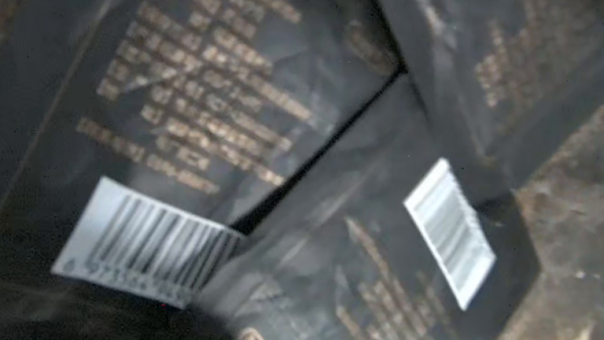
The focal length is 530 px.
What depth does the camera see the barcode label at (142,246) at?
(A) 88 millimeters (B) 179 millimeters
(A)
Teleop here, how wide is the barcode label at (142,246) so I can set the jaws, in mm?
16 millimeters
